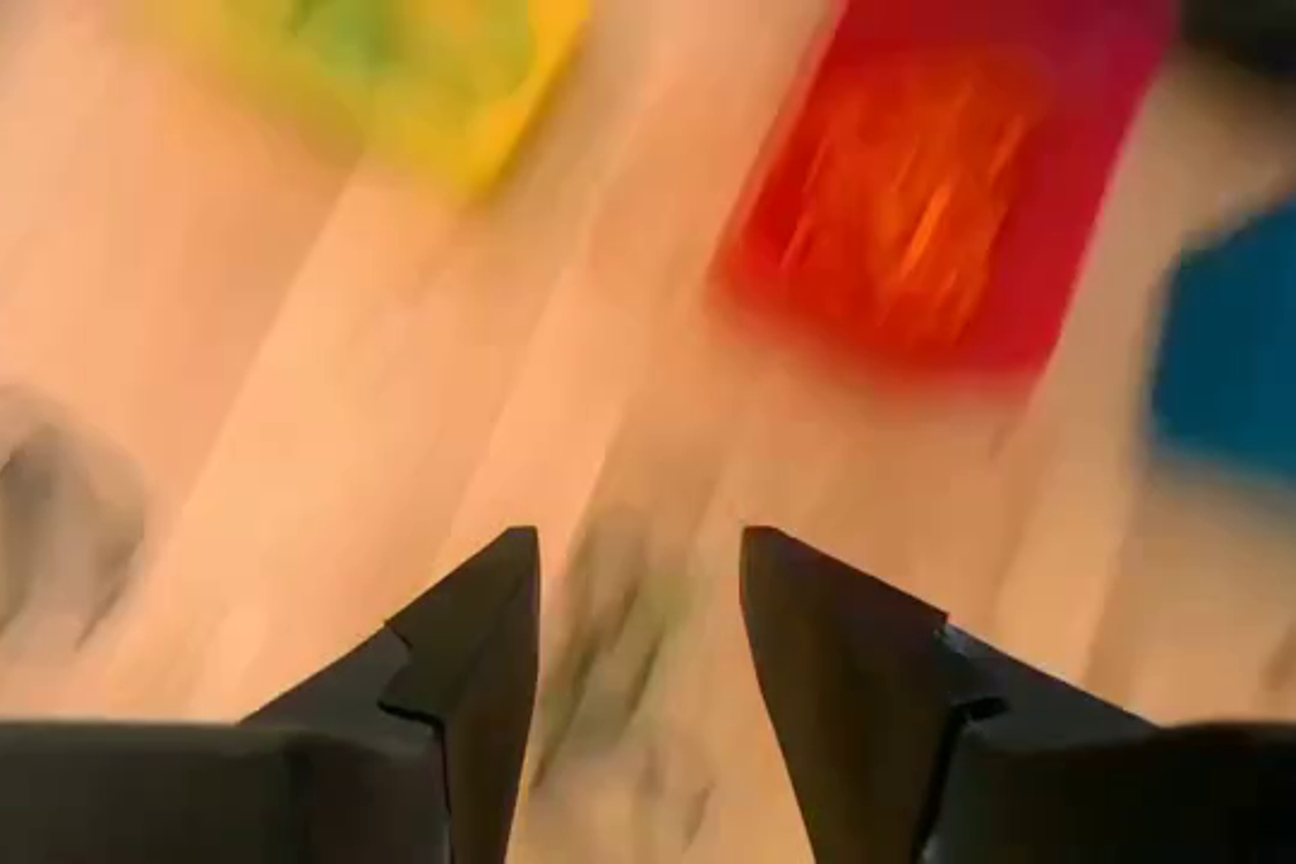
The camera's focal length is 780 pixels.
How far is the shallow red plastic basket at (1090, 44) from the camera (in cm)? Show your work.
Physical size ~ 12.8 cm
Edge pixels: (793, 95), (1096, 210)
Size in the image = sqrt((1096 - 793)**2 + (210 - 95)**2) = 324 px
Depth = focal length * physical size / size in the image = 780 * 12.8 / 324 = 30.8 cm
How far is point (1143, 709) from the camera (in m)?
0.344
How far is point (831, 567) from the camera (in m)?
0.092
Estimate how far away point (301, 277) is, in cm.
30.3
